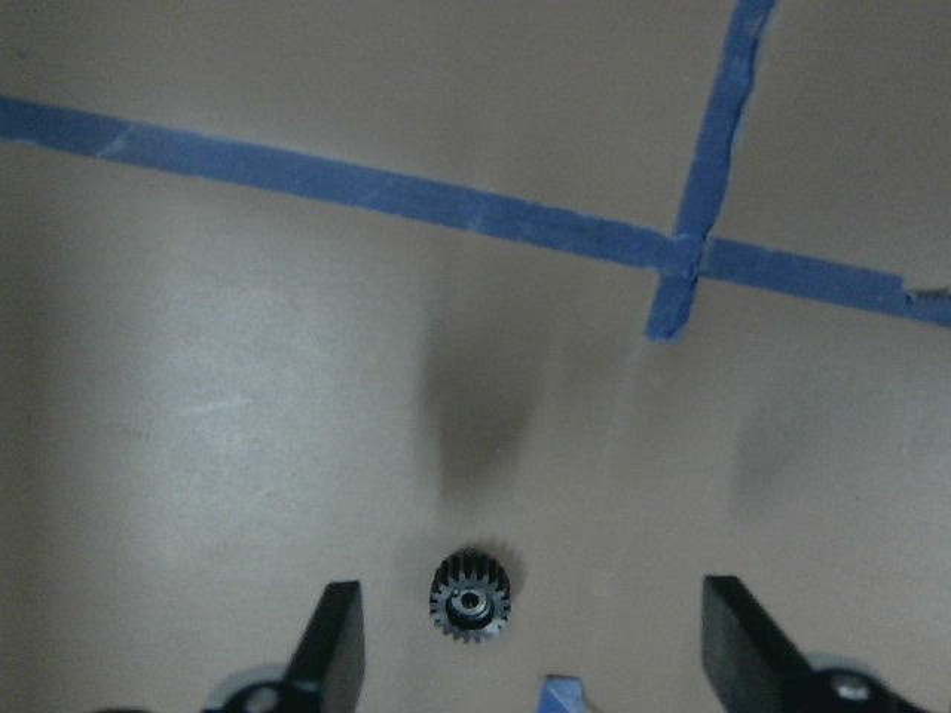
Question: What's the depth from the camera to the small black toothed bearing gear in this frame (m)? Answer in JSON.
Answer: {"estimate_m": 0.19}

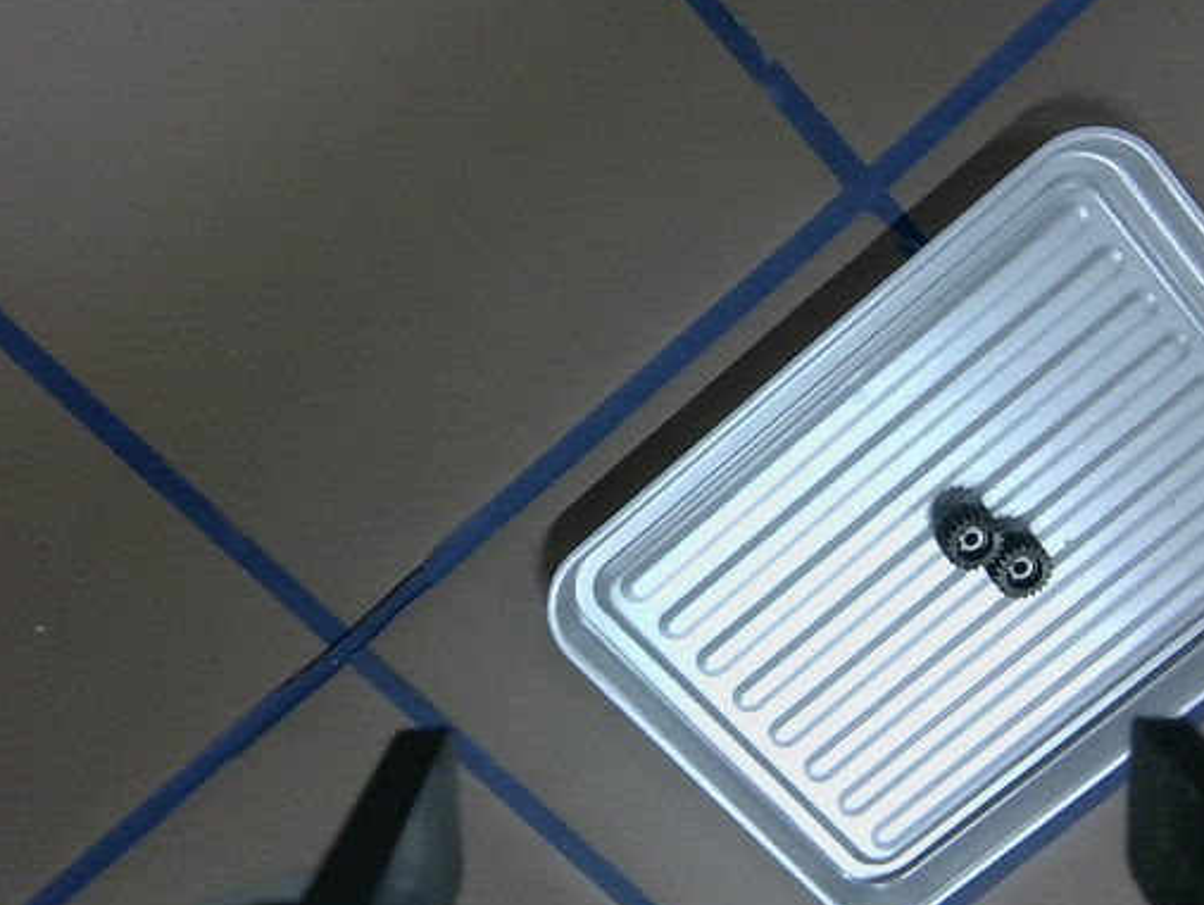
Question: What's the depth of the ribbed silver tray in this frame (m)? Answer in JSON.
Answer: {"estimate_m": 0.38}

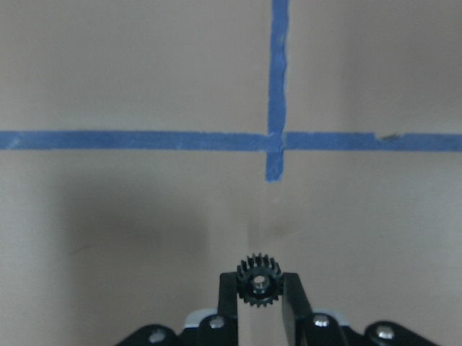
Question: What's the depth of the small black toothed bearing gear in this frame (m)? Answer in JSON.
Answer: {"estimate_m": 0.15}

